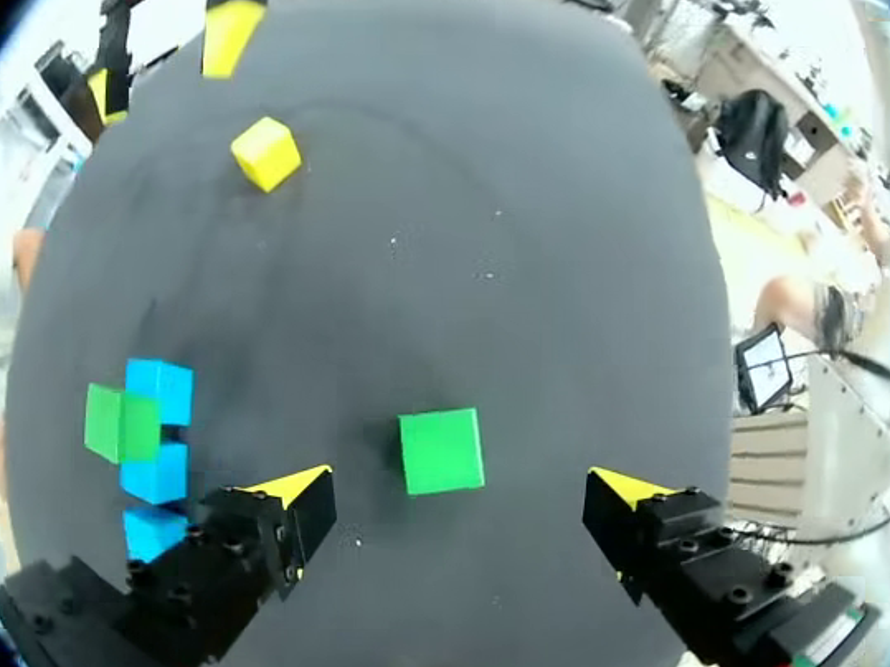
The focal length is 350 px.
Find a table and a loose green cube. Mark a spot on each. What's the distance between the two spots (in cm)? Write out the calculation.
Table: at (575, 240), depth ≈ 18.8 cm
Loose green cube: at (443, 449), depth ≈ 12.6 cm
Gap in the image plane ≈ 12.5 cm
Depth gap = 18.8 − 12.6 = 6.2 cm
Total distance = √(gap in the image plane² + depth gap²) = √(12.5² + 6.2²) = 14.0 cm
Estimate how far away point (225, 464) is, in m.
0.141
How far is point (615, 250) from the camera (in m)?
0.190
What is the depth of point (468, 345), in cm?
16.7
